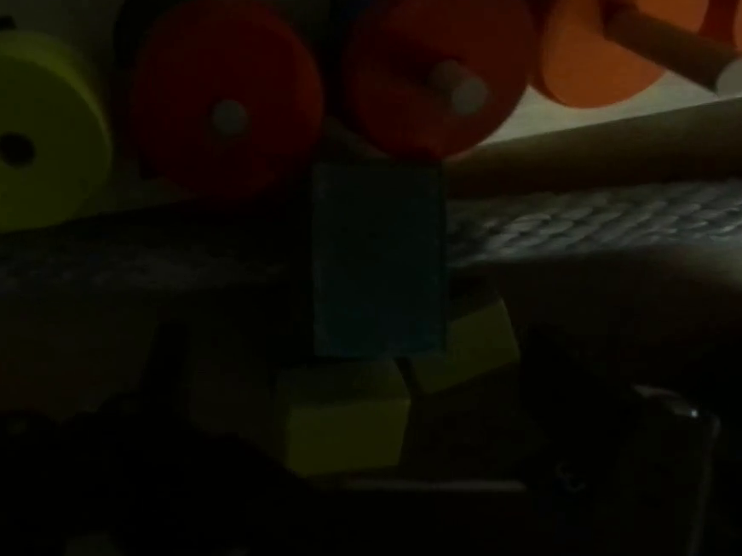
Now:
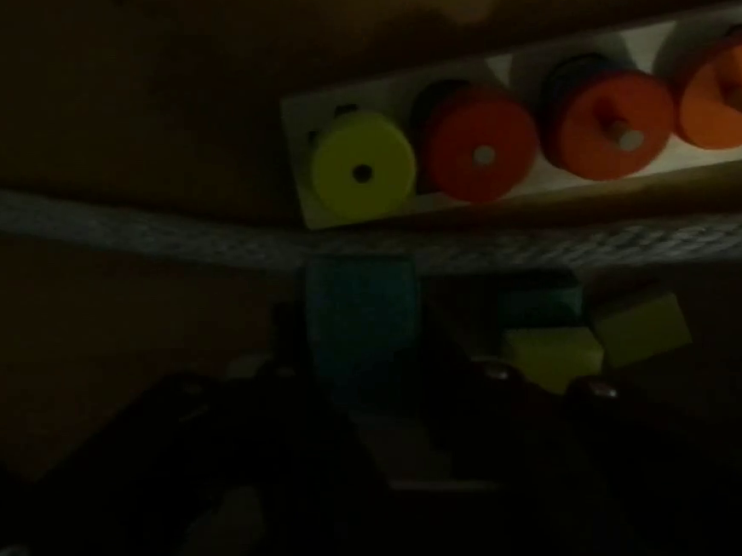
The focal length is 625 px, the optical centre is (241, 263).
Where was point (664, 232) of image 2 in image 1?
[498, 222]
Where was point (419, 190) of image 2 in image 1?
[139, 172]
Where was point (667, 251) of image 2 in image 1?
[500, 248]
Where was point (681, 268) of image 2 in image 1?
[517, 264]
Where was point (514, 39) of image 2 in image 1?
out of view
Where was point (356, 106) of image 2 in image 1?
[6, 17]
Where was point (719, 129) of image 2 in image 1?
[590, 77]
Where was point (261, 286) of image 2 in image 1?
out of view
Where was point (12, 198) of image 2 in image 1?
out of view
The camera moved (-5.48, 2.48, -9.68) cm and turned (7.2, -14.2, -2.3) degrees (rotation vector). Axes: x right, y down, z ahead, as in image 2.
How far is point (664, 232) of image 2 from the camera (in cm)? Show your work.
In image 1: (498, 222)
Lens distortion: small
Without the rotation = (498, 222) rotated by (-7.2, 14.2, 2.3) degrees = (705, 316)
Shift in y = 316 - 232 = 84 px
Pixels from centre = 316 - 263 = 53 px
Depth = (focal length × move down - pixels from centre × move ahead) / shift = (625 × 2.48 - 53 × (-9.68)) / 84 = (1550 - (-513.04)) / 84 = 2063.04 / 84 = 24.6 cm
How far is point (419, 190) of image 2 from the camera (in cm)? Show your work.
In image 1: (139, 172)
Lens distortion: small
Without the rotation = (139, 172) rotated by (-7.2, 14.2, 2.3) degrees = (297, 251)
Shift in x = 297 - 419 = -122 px
Pixels from centre = 297 - 241 = 56 px
Depth = (focal length × move right - pixels from centre × move ahead) / shift = (625 × (-5.48) - 56 × (-9.68)) / (-122) = (-3425 - (-542.08)) / (-122) = -2882.92 / (-122) = 23.6 cm
